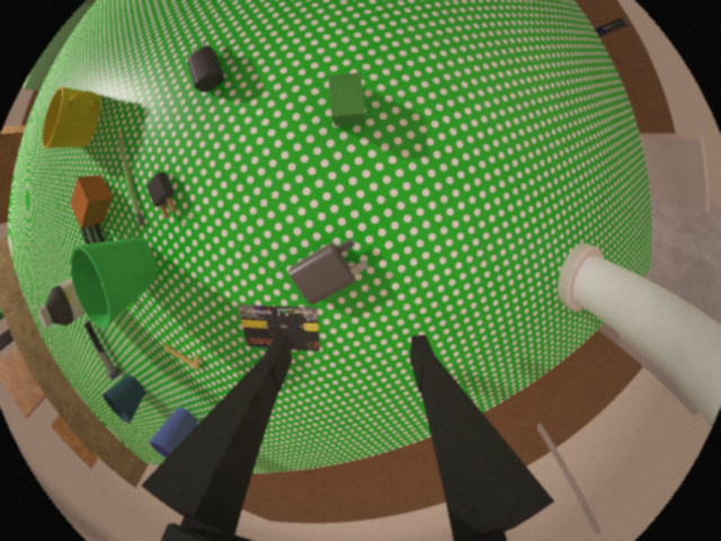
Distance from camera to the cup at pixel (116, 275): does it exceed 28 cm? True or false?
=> False.
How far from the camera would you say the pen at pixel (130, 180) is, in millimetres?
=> It's 173 mm away.
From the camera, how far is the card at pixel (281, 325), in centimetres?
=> Somewhere near 23.6 cm.
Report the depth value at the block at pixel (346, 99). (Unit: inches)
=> Around 5.8 in.
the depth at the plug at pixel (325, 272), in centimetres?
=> Maybe 19.6 cm.
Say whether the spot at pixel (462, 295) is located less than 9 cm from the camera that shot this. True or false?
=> False.
